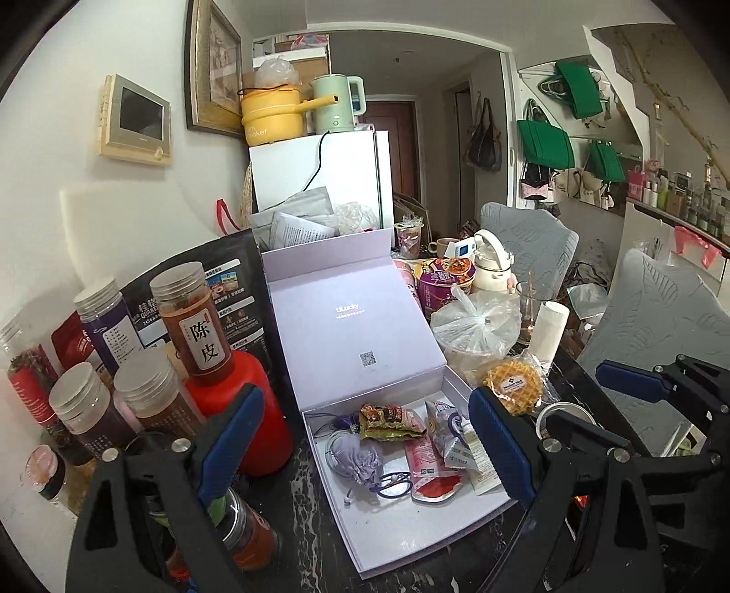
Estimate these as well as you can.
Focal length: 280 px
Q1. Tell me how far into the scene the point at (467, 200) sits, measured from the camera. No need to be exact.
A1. The camera is 275 cm from the point at (467, 200).

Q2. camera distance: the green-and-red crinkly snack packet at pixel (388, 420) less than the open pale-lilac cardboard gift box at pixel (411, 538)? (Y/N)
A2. N.

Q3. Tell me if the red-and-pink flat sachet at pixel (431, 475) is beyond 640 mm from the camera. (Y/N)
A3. N.

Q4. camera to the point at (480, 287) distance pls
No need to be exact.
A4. Around 55 cm.

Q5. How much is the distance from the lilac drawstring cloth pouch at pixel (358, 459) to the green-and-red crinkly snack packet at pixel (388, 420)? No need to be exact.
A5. It comes to 6 cm.

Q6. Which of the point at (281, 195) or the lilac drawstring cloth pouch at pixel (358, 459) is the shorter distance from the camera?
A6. Going with the lilac drawstring cloth pouch at pixel (358, 459).

